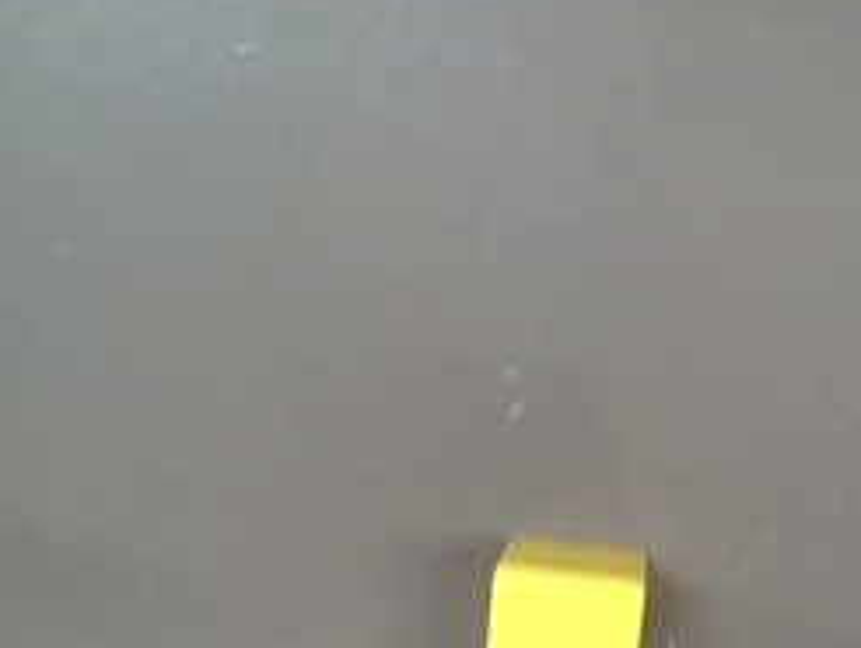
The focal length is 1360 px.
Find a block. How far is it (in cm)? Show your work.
Position in the image: (561, 632)
Opposite edges: (488, 626), (641, 643)
Apparent size = sqrt((641 - 488)^2 + (643 - 626)^2) = 154 px
Actual size ≈ 5.1 cm
Depth = focal length * actual size / apparent size = 1360 * 5.1 / 154 = 45.0 cm
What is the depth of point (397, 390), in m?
0.484
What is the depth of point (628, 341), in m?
0.478
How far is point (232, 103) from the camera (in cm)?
47.1
